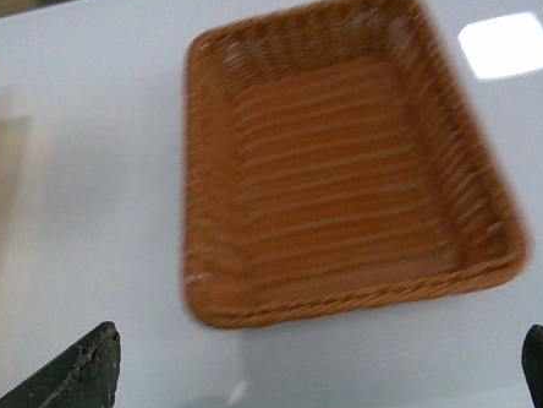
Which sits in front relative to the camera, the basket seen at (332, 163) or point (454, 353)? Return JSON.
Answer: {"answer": "point (454, 353)"}
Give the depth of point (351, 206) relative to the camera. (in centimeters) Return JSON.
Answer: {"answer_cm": 43.3}
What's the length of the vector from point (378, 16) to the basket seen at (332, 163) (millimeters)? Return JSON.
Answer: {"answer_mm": 166}
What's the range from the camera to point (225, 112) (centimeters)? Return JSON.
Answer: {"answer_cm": 50.0}
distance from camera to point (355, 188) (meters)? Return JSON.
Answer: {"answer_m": 0.443}
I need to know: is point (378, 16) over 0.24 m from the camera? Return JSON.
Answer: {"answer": true}
